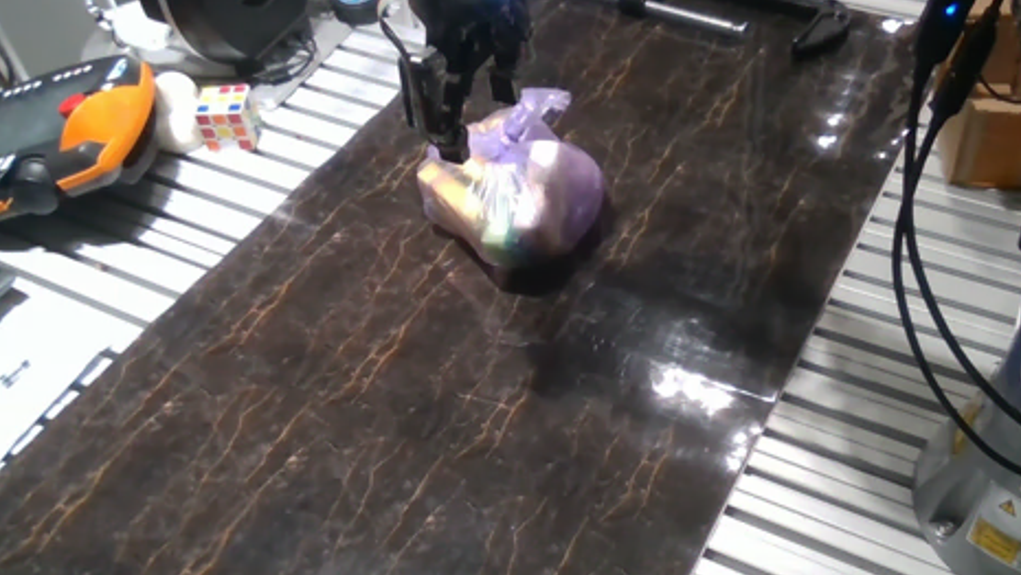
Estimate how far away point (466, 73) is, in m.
0.756
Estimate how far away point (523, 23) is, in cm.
81.7
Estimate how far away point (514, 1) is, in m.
0.795
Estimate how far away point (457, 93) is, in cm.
75.7
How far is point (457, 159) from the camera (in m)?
0.799
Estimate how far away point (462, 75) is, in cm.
75.4
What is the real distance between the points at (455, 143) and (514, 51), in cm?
9.7
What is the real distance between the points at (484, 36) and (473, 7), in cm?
5.7
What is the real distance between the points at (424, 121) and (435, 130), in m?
0.011
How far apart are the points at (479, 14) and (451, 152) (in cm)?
11.5
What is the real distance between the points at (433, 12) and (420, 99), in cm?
6.2
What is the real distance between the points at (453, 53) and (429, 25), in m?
0.027
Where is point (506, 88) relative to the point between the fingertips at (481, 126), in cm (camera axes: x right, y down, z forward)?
1.8, -3.5, 1.7
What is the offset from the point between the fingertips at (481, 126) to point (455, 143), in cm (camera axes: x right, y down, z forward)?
-1.5, 2.3, -4.5
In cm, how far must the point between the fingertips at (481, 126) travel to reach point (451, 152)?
5.5
